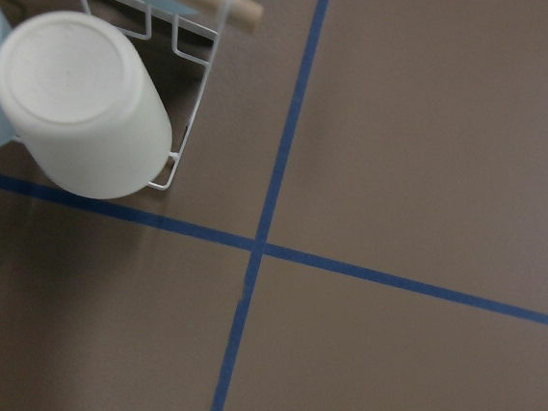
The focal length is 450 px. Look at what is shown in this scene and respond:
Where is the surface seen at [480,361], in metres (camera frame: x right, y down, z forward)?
(0.195, 0.147, 0.413)

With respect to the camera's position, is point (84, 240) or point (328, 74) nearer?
point (84, 240)

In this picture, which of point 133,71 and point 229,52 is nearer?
point 133,71

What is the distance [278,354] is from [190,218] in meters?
0.132

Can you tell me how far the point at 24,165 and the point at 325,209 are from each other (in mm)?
230

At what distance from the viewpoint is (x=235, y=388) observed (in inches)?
13.75

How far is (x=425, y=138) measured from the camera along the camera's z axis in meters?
0.412

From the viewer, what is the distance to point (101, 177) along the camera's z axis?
226mm

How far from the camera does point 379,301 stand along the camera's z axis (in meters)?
0.388

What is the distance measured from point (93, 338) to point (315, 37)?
30.1cm

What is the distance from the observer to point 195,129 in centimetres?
35.2

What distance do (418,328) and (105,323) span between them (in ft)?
0.866

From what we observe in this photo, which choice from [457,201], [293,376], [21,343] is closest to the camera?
[21,343]

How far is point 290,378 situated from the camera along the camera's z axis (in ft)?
1.186

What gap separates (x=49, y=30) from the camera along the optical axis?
182 millimetres

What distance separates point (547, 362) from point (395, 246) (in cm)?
20.7

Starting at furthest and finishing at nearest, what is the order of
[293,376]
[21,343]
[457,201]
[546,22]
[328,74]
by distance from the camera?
[546,22] → [457,201] → [328,74] → [293,376] → [21,343]

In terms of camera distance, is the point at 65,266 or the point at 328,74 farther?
the point at 328,74

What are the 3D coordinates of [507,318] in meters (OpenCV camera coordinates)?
(0.226, 0.110, 0.424)

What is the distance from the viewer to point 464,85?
42.8cm

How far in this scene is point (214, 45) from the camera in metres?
0.352

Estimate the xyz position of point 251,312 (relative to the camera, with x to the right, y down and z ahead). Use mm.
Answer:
(-18, 86, 357)

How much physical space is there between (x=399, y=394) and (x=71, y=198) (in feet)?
1.032
